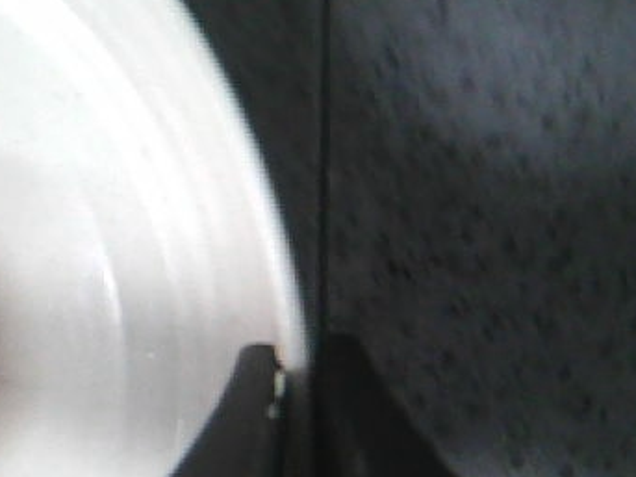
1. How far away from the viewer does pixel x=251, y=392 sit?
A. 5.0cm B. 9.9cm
B
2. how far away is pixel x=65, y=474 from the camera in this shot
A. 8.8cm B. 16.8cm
B
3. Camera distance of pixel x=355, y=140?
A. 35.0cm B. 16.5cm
B
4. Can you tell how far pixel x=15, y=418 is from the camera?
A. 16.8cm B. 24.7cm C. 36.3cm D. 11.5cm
A
